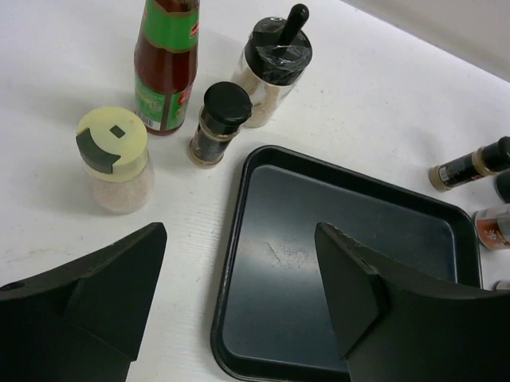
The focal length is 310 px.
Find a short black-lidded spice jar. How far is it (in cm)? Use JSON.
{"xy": [225, 111], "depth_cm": 25.5}
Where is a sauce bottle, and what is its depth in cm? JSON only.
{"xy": [165, 51], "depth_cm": 22.6}
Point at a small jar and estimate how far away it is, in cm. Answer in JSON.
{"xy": [112, 134], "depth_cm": 21.6}
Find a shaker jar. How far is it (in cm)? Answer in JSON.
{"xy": [275, 59], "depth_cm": 28.1}
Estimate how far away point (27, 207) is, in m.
0.279
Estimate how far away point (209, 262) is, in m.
0.317
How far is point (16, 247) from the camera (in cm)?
26.7
